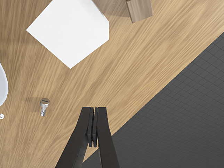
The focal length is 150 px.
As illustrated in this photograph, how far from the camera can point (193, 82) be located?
1210 mm

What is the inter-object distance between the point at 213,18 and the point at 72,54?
16.5 centimetres

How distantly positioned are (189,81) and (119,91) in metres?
1.138

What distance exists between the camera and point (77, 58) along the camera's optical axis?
14.2cm

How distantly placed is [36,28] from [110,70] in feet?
0.372

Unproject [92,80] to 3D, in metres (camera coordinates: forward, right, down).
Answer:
(0.225, -0.030, -0.006)

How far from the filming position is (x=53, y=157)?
15.64 inches

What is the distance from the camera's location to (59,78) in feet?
0.729

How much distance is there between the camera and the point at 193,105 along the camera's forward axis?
4.553ft

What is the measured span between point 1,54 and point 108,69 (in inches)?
5.82

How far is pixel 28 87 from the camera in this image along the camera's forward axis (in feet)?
0.765

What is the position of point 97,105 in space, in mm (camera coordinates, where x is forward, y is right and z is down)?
(262, -26, 39)

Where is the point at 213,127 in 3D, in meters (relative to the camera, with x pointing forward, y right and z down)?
(1.621, 1.100, 0.475)

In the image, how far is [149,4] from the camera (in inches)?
5.49

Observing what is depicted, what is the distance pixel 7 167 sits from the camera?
17.23 inches

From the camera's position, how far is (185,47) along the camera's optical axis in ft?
0.632

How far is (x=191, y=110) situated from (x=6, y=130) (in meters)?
1.512
